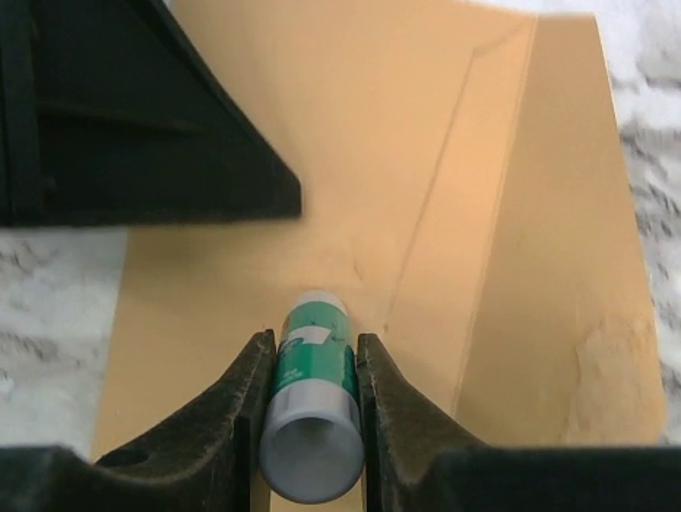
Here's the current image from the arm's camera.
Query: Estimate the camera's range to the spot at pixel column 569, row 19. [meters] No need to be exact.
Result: 0.18 meters
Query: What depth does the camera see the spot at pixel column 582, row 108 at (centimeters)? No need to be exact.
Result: 18 centimeters
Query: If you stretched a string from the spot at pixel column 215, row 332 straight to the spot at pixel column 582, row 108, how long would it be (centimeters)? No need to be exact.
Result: 13 centimeters
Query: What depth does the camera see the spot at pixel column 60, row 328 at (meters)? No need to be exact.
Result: 0.18 meters
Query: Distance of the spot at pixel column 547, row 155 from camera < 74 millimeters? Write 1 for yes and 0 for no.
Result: 0
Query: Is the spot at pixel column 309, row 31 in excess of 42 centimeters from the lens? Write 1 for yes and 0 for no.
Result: 0
